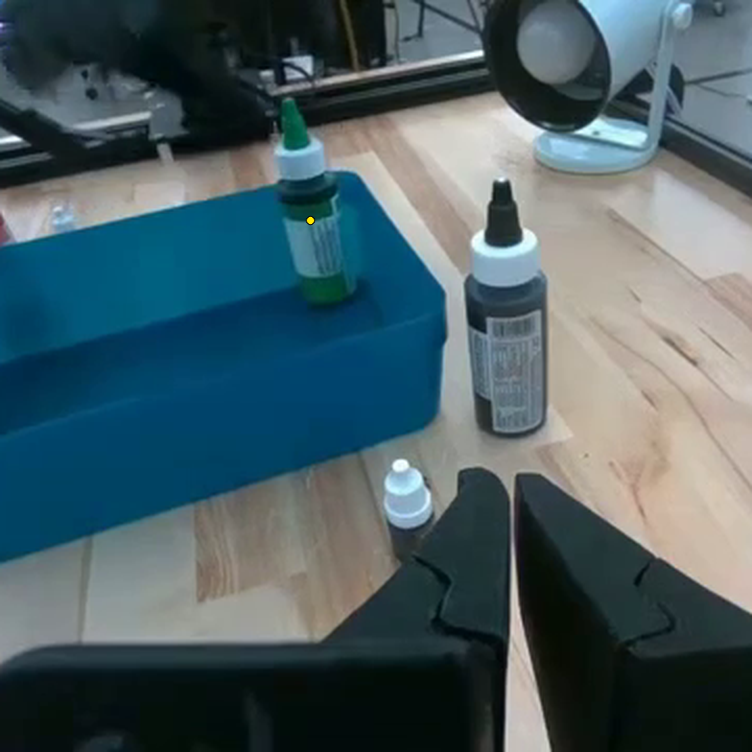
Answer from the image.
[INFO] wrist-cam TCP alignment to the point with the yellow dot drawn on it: left: 9 centimetres / up: 0 centimetres
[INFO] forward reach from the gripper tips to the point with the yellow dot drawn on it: 30 centimetres
